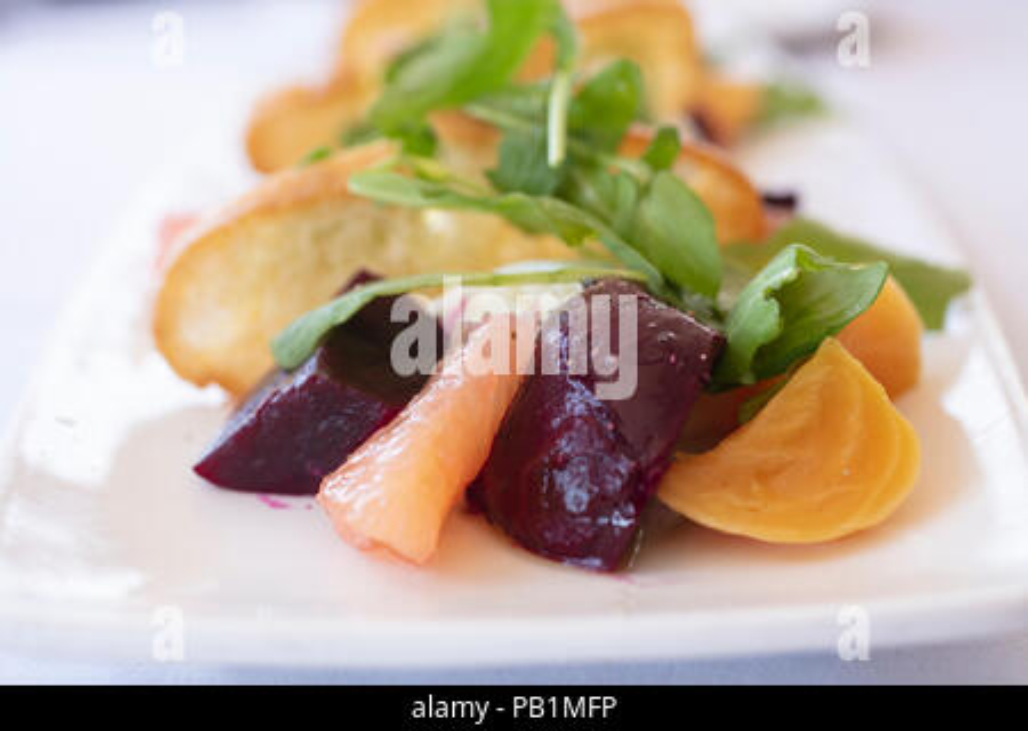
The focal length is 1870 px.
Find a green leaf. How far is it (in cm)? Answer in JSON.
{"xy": [359, 298], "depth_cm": 27.3}
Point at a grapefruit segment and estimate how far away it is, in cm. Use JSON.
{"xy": [426, 451], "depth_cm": 25.1}
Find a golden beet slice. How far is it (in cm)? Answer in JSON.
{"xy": [805, 460], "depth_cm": 25.2}
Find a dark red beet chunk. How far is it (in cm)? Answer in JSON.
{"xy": [595, 439], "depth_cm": 24.8}
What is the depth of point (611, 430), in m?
0.25
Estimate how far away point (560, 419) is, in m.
0.25
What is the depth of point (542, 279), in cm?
27.5
